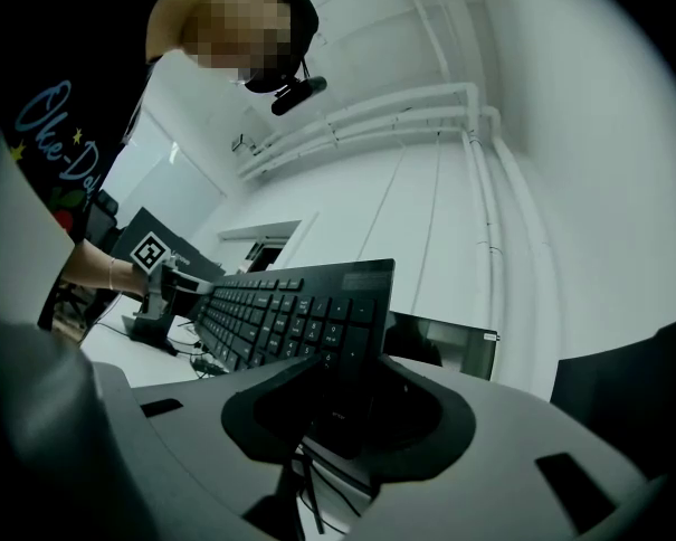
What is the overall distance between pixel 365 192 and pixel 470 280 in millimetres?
863

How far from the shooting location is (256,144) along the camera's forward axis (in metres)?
2.39

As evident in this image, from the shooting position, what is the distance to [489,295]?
0.38 meters

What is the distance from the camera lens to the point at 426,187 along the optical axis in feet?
2.88

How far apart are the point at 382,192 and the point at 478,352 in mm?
1026

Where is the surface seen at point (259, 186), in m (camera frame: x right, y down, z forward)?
(-1.372, -1.470, 2.668)

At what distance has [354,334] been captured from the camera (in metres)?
0.11

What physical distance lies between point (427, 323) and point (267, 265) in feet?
4.89

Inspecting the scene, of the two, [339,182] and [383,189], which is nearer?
[383,189]

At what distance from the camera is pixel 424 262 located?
646 millimetres

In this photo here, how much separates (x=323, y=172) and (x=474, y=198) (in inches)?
58.42

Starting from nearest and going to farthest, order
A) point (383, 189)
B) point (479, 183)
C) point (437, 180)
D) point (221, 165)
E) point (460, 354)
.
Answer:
point (460, 354)
point (479, 183)
point (437, 180)
point (383, 189)
point (221, 165)

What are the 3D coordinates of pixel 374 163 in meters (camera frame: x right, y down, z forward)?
(0.307, -0.918, 1.300)

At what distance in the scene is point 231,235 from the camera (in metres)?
2.12

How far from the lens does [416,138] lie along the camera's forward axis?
48.05 inches

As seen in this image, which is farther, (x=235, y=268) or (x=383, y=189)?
(x=235, y=268)

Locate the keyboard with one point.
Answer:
[284,307]

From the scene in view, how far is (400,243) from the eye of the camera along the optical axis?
2.449ft
